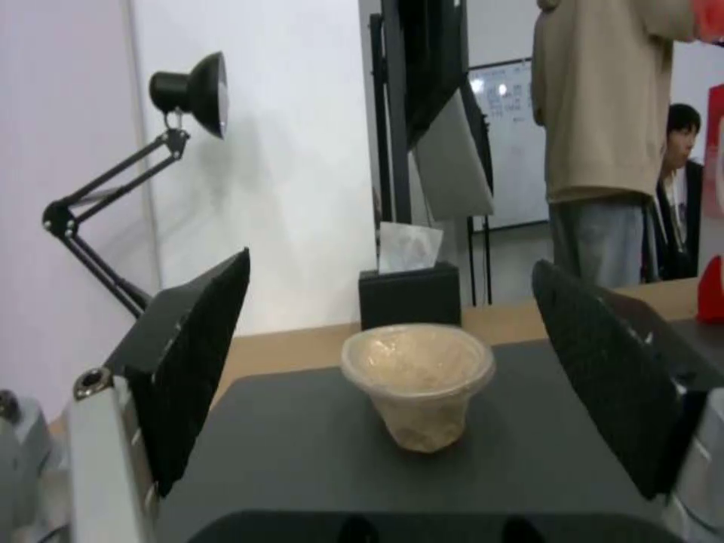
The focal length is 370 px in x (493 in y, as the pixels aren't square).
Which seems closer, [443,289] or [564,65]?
[443,289]

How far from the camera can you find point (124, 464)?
0.06m

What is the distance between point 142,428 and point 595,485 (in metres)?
0.34

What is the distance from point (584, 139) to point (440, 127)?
2.797 ft

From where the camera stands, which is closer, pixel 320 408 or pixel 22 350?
pixel 320 408

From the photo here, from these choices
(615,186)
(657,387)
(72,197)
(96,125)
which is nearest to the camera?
(657,387)

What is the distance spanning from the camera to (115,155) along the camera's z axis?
2.766 feet

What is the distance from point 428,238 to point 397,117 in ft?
1.16

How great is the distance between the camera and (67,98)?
0.83m

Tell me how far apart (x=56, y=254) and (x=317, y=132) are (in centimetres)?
65.4

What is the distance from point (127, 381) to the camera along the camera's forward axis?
0.249ft

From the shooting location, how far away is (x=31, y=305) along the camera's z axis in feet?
2.82

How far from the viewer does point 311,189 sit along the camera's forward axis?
2.867 feet

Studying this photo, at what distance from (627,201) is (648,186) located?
0.197 feet

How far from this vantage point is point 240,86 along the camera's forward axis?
860 millimetres

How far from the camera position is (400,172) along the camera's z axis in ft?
3.27

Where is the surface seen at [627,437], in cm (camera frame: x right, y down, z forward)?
(6.4, 3.0, 8.6)

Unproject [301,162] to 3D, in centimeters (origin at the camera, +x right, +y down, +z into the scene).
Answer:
(-13.9, -19.7, 87.0)

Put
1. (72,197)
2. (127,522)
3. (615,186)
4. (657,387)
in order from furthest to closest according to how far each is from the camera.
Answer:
(615,186), (72,197), (657,387), (127,522)

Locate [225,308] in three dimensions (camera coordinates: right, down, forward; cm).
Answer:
(-4.1, 0.8, 11.0)

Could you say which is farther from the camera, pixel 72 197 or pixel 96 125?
pixel 96 125

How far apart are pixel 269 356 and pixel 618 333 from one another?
683 mm

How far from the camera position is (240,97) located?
86.2cm
